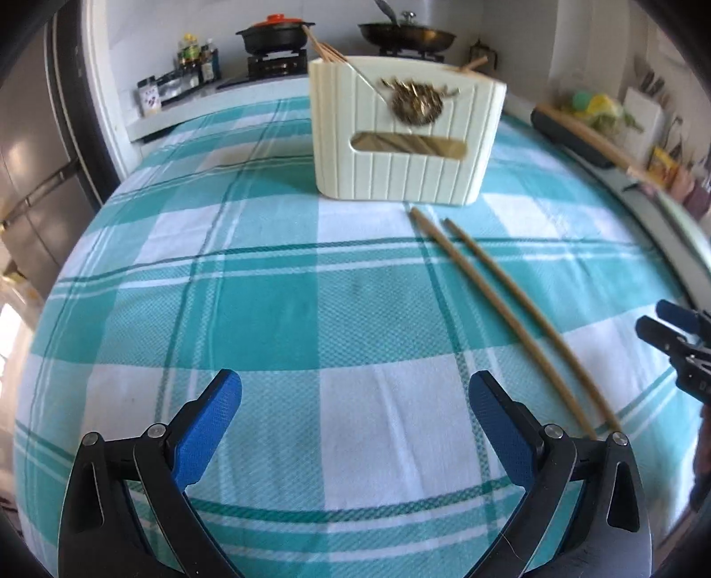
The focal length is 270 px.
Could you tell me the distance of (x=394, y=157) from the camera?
20.3 cm

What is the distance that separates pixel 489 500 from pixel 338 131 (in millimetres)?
258

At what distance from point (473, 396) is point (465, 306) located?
7.8 centimetres

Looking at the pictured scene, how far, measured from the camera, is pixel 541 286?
181 millimetres

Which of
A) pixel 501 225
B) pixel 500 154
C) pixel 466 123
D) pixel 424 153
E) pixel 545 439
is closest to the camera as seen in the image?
pixel 545 439

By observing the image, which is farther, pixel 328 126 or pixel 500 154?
pixel 500 154

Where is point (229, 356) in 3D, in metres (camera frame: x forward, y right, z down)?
(0.146, -0.072, 0.036)

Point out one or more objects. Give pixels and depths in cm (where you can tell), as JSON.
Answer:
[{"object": "pan", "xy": [407, 35]}, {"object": "teal checked tablecloth", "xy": [289, 306], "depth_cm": 16.8}, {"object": "black pot", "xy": [273, 33]}, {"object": "cream ribbed utensil holder", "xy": [404, 133], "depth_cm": 18.5}]

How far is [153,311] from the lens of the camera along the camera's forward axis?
0.16 metres

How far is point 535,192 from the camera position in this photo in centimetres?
27.4

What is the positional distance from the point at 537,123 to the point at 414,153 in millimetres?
540

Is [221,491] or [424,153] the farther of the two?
[424,153]

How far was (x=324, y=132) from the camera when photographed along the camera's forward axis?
19.1 centimetres

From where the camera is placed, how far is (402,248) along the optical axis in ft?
0.66

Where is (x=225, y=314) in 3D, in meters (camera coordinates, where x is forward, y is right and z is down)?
(0.164, -0.083, 0.013)

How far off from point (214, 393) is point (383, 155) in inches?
7.96

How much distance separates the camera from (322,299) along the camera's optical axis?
172mm

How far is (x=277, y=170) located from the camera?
0.917 ft
